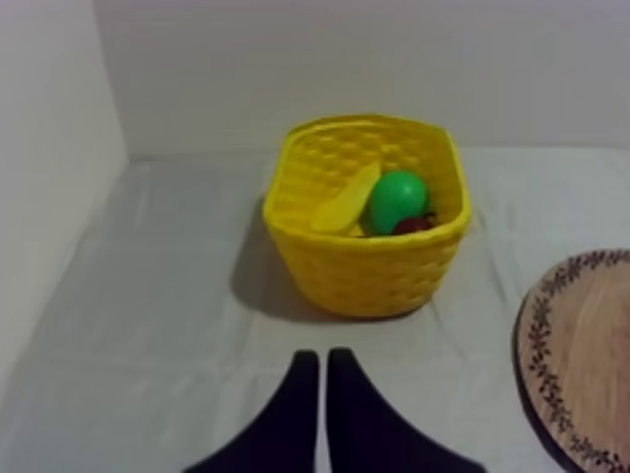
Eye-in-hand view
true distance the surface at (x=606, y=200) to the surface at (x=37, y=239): 0.743m
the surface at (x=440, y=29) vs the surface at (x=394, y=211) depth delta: 0.099m
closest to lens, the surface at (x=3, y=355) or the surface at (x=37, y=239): the surface at (x=3, y=355)
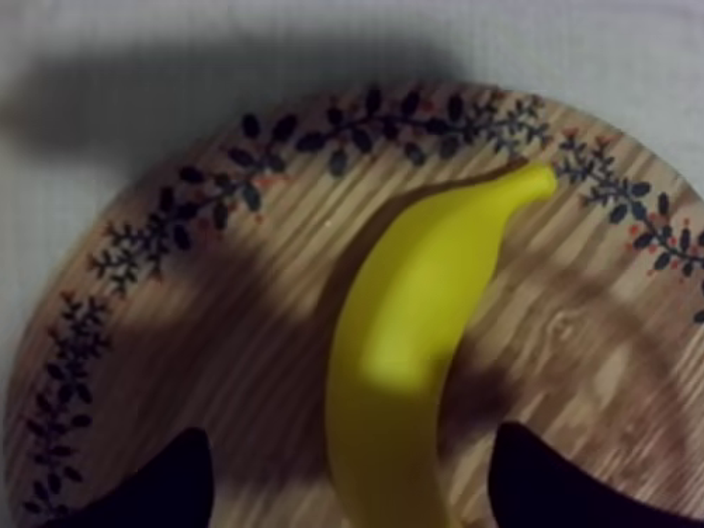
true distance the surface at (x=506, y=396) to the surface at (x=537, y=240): 0.063m
